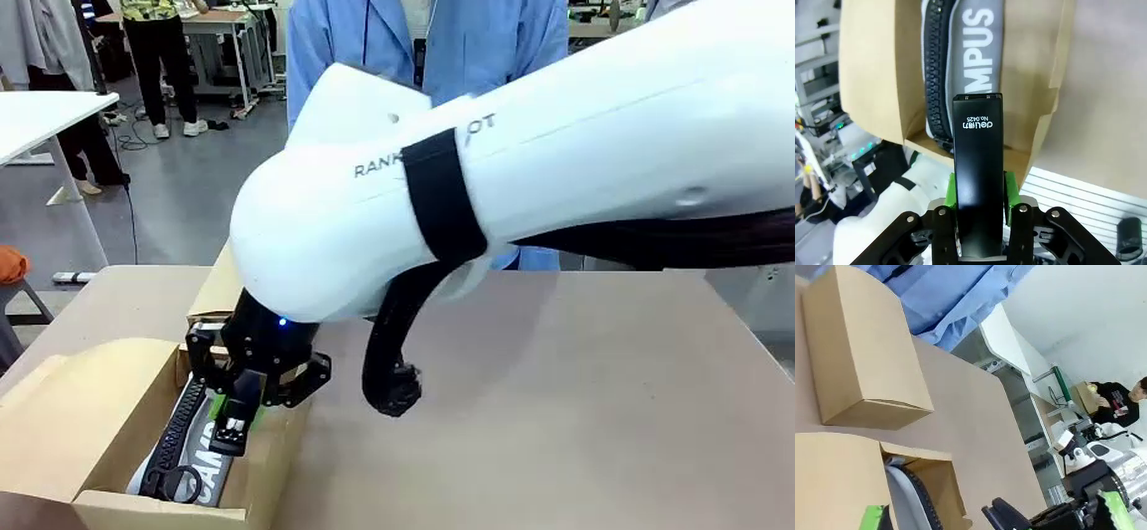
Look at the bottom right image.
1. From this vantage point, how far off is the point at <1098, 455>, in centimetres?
It's about 52.9 centimetres away.
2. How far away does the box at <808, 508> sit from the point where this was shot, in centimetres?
31.7 centimetres from the camera.
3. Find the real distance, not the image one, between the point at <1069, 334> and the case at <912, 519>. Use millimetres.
The distance is about 3522 millimetres.
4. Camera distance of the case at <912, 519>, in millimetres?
451 millimetres from the camera.
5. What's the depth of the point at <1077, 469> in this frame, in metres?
Close to 0.521 metres.
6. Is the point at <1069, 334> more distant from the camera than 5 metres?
No
